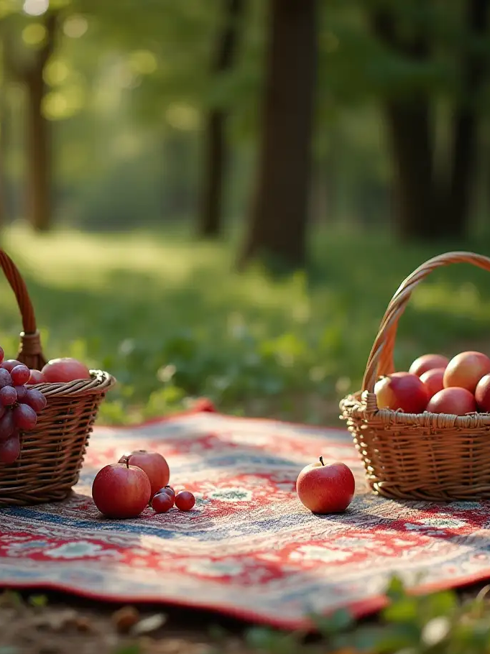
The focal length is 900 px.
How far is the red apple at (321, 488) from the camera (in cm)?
342.0
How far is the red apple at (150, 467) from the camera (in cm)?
360.7
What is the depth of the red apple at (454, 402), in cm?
359.4
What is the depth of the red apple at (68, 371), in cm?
369.7
